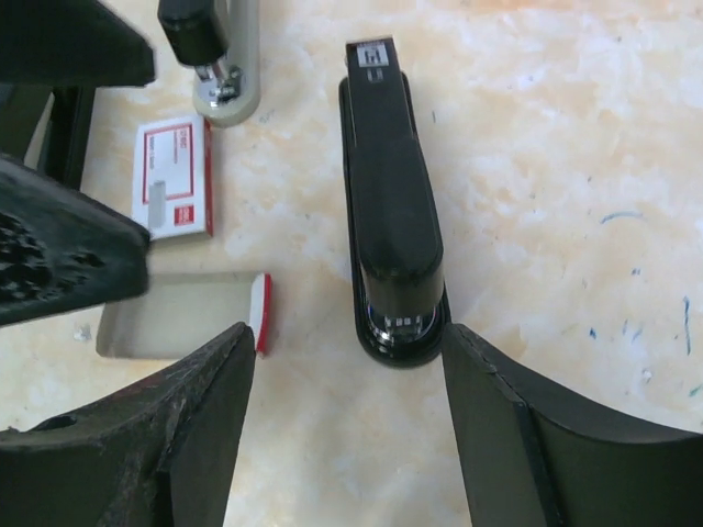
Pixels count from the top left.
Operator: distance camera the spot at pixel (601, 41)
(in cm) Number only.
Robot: 25.3
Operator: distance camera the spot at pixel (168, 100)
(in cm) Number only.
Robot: 27.8
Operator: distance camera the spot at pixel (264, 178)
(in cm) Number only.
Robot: 24.9
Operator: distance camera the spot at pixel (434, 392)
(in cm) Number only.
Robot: 19.8
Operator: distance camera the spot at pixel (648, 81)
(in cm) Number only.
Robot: 24.0
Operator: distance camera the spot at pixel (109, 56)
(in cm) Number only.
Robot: 13.7
